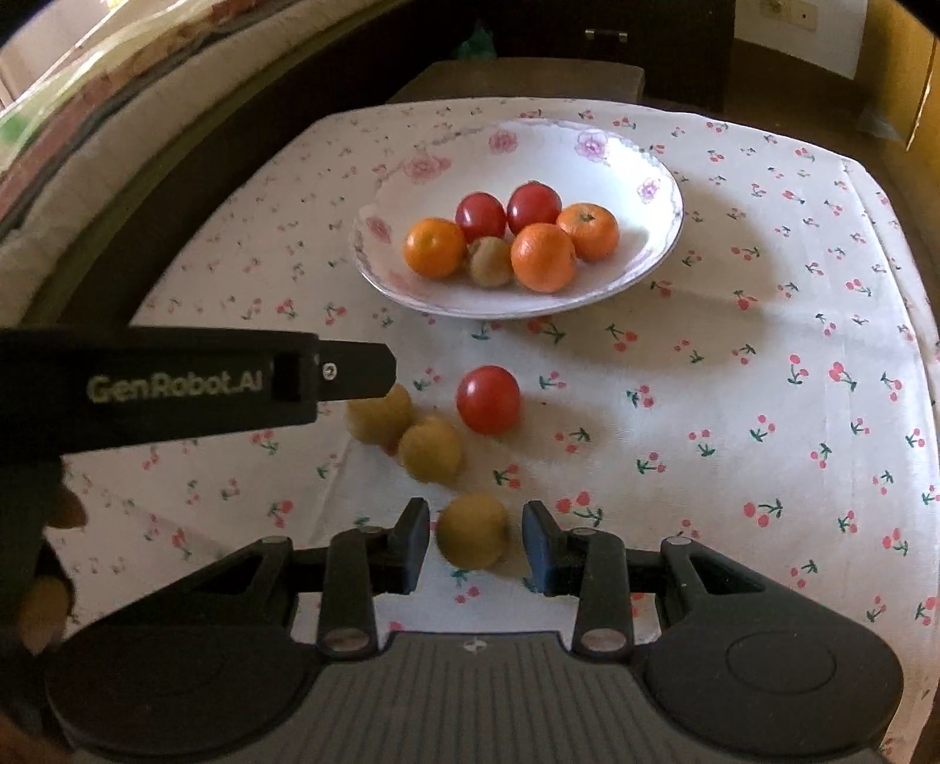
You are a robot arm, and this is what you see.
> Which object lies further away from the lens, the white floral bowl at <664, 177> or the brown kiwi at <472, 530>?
the white floral bowl
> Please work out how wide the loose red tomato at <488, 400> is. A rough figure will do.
approximately 28 mm
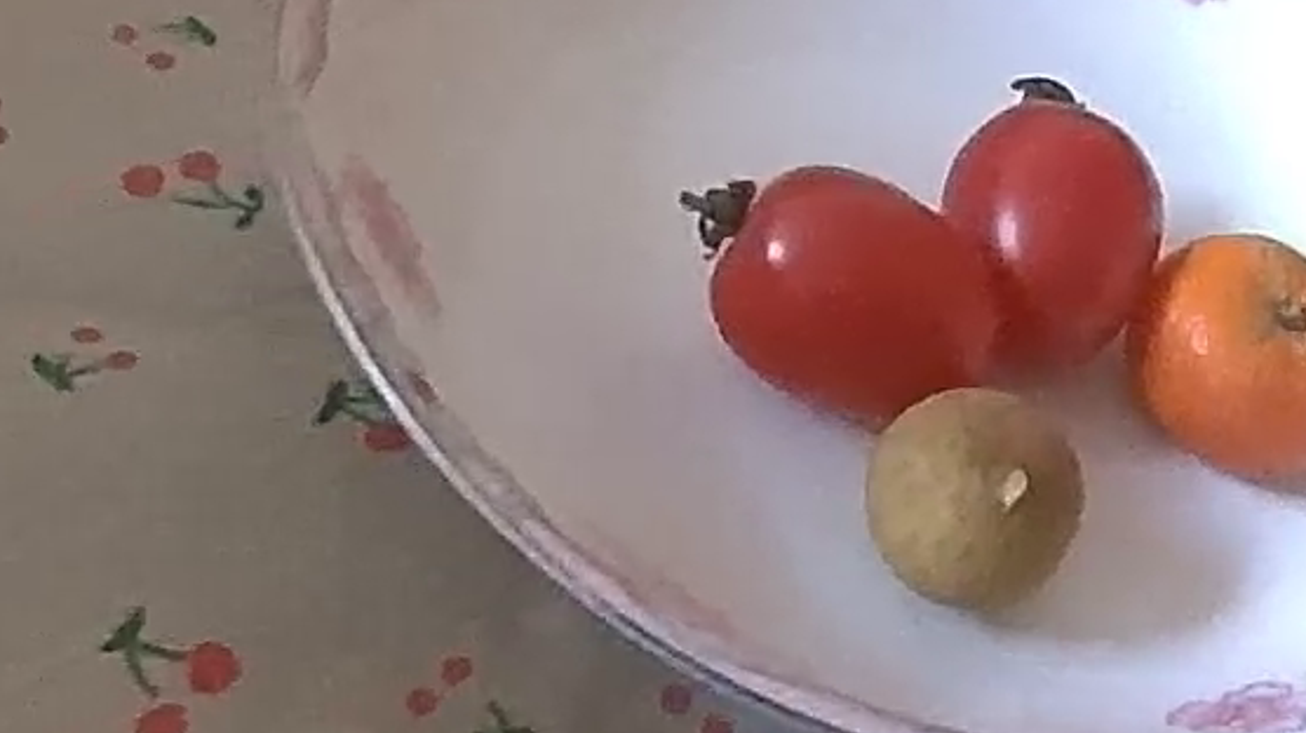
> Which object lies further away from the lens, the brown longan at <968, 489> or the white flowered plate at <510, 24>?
the white flowered plate
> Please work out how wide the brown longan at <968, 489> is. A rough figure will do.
approximately 26 mm
